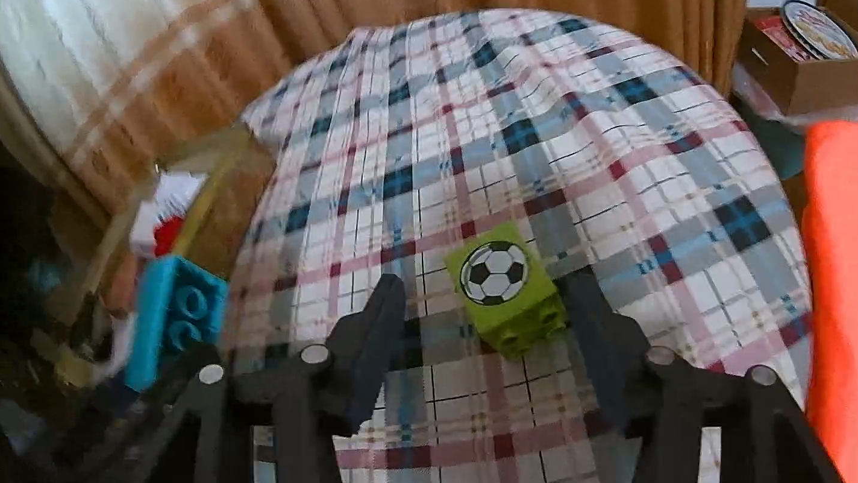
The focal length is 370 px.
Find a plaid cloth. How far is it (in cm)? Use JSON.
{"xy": [425, 134], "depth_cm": 25.6}
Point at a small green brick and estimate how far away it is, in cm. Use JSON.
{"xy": [509, 316], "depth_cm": 12.0}
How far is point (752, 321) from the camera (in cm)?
10.6
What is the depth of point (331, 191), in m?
0.247
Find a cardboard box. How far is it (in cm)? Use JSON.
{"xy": [793, 76], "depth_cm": 53.9}
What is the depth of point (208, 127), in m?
0.654
